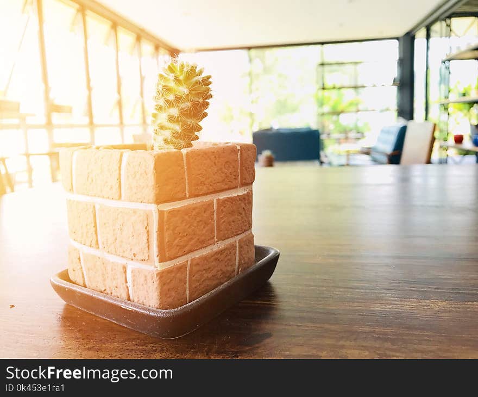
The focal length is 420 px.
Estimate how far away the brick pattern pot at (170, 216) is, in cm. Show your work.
Edge pixels: (68, 226), (251, 226)
Physical span ≈ 15.2 cm
Span in the image = 251 - 68 = 183 px
Distance = focal length · physical span / span in the image = 420 · 15.2 / 183 = 34.9 cm
